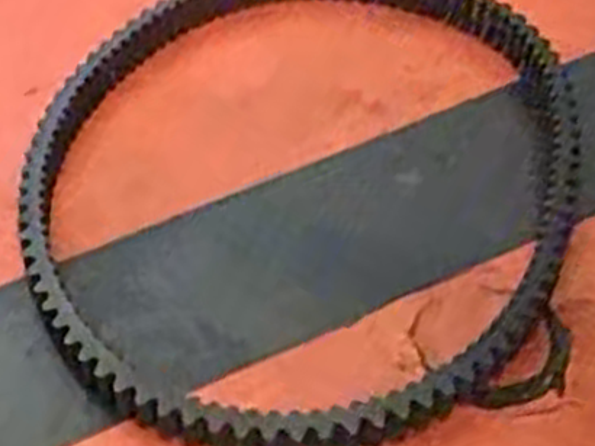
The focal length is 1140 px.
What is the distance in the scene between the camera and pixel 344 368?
534 millimetres

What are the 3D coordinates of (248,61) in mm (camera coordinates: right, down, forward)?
(-29, -95, 684)

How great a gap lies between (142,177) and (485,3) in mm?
237

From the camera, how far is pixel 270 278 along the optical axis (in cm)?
58.4

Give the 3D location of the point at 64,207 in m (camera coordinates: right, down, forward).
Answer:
(-0.125, -0.009, 0.609)

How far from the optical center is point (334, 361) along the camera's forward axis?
53.1 centimetres

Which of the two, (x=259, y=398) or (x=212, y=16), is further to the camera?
(x=212, y=16)

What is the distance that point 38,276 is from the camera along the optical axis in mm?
547

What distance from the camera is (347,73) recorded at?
680 mm

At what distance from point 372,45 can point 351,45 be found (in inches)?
0.47

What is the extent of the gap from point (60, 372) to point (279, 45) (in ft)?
0.851

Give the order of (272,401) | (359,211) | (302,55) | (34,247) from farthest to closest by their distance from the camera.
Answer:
(302,55)
(359,211)
(34,247)
(272,401)

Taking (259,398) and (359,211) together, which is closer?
(259,398)

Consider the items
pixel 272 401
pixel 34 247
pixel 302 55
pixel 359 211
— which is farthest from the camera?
pixel 302 55

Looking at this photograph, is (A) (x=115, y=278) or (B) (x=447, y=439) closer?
(B) (x=447, y=439)

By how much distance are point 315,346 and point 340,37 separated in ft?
0.737

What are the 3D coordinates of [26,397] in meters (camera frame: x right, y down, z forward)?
(-0.126, 0.081, 0.520)

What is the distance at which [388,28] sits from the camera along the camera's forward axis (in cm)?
69.6

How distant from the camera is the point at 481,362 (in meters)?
0.520

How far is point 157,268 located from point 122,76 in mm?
132

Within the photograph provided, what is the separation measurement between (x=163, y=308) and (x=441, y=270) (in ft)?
0.490

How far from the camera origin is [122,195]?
0.614 meters

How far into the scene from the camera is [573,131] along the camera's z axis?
632 mm
